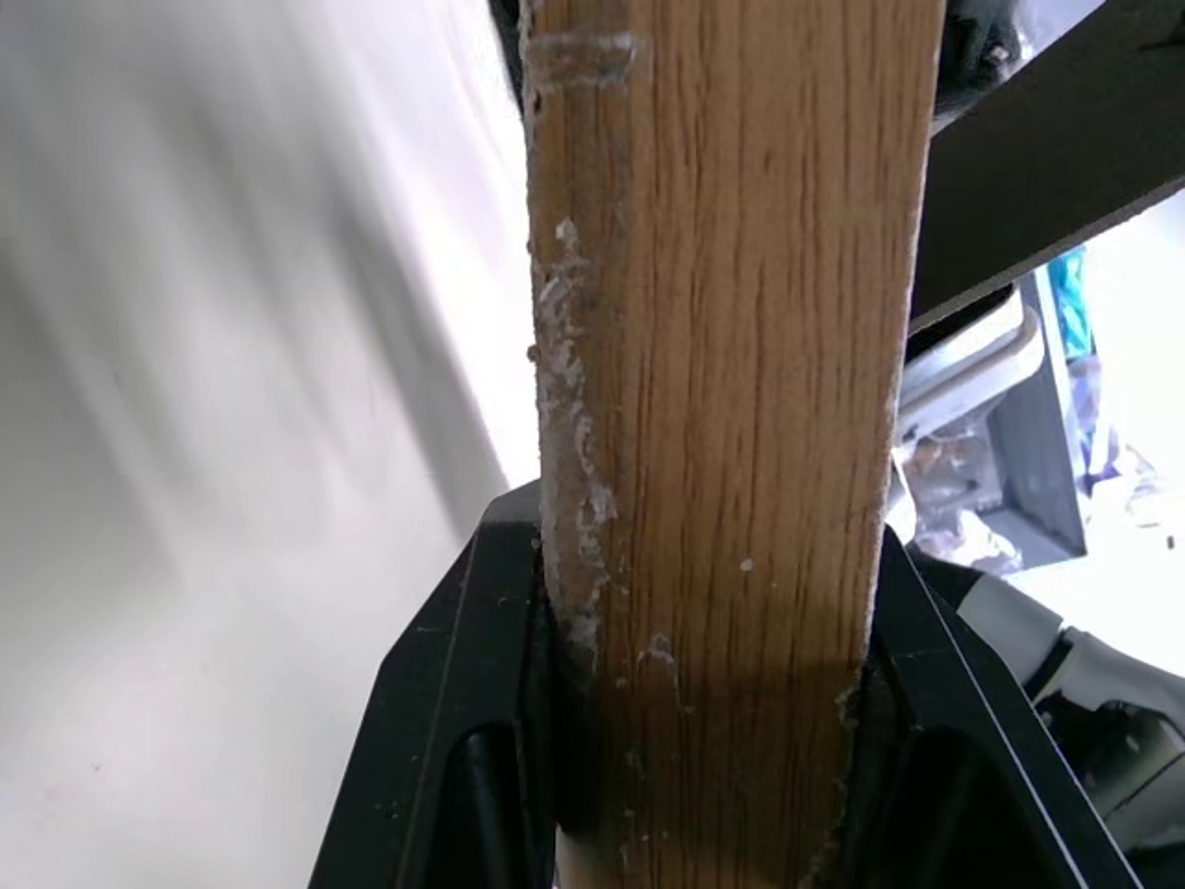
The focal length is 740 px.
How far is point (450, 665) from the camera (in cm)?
6.2
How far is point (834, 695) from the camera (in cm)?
6.4
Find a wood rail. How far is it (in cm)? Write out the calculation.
Pixel: (723, 373)
Endpoints: (541, 444), (889, 444)
Apparent span = 889 − 541 = 348 px
Actual span ≈ 2.8 cm
Depth = focal length × actual span / apparent span = 740 × 2.8 / 348 = 6.0 cm
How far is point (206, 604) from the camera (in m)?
0.156
